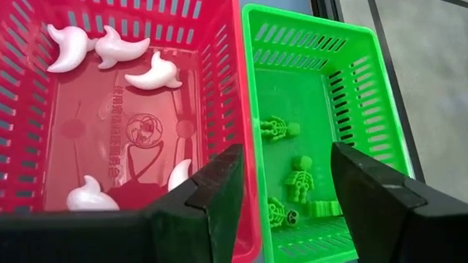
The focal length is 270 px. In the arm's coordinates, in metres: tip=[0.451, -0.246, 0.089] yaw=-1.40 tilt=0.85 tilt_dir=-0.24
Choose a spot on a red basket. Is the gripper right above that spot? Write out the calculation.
Red basket: at (45, 89)
Where the gripper would land: (256, 172)
Gap right in the image ≈ -0.108 m
Gap up in the image ≈ 0.046 m
Image right, in the arm's axes = (cos(yaw), sin(yaw)) = (cos(-1.40), sin(-1.40)) = (0.170, -0.985)
Image up, in the arm's axes = (-sin(yaw), cos(yaw)) = (0.985, 0.170)
Move = gap right * image right + gap up * image up = -0.108 * (0.170, -0.985) + 0.046 * (0.985, 0.170) = (0.027, 0.114) m
Goal = tip + move = (0.451, -0.246) + (0.027, 0.114) = (0.478, -0.132) m
Length of the move = sqrt(0.027^2 + 0.114^2) = 0.117 m
Lined up (within 0.02 m)? 0.117 >= 0.02, so no
